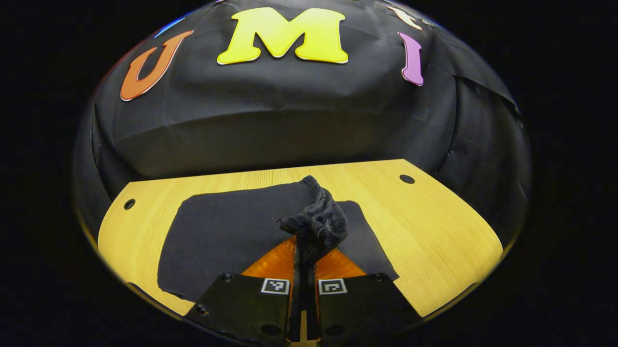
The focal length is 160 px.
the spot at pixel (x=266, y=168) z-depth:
46.5 centimetres
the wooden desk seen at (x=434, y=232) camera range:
22.3 centimetres
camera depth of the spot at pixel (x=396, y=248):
20.2 centimetres
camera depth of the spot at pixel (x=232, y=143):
38.5 centimetres
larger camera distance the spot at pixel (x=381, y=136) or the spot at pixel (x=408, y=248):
the spot at pixel (x=381, y=136)
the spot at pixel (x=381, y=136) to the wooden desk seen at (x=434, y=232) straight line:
40.4 centimetres
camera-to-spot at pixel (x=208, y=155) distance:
38.0 centimetres
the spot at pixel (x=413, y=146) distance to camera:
57.2 centimetres
